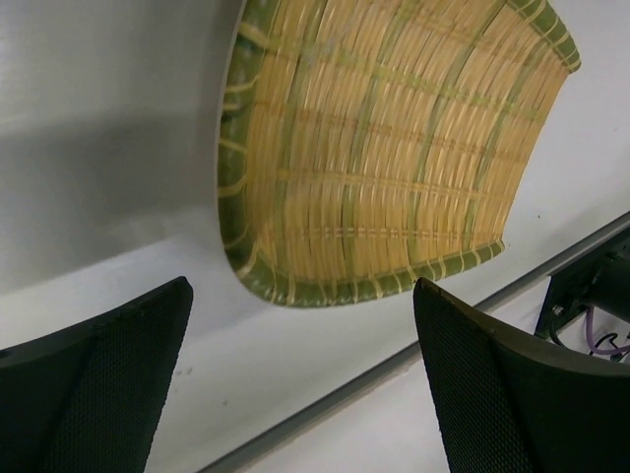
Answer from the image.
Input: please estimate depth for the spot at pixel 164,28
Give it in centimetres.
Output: Somewhere near 13.4 centimetres.
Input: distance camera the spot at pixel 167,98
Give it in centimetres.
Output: The spot at pixel 167,98 sits about 14.4 centimetres away.
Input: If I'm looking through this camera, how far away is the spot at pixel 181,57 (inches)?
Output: Roughly 5.5 inches.
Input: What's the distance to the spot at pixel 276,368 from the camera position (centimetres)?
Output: Looks like 23.6 centimetres.
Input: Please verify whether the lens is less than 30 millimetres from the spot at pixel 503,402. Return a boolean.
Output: false
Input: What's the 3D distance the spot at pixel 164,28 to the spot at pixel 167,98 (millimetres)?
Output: Estimated: 23 millimetres.
